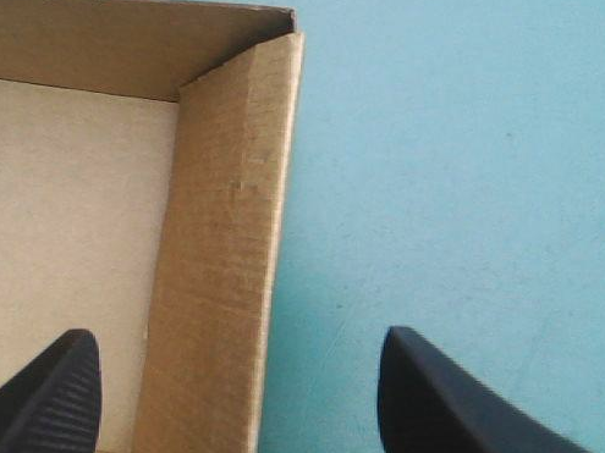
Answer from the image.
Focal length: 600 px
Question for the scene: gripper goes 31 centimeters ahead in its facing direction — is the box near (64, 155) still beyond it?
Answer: no
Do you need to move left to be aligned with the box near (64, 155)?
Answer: yes
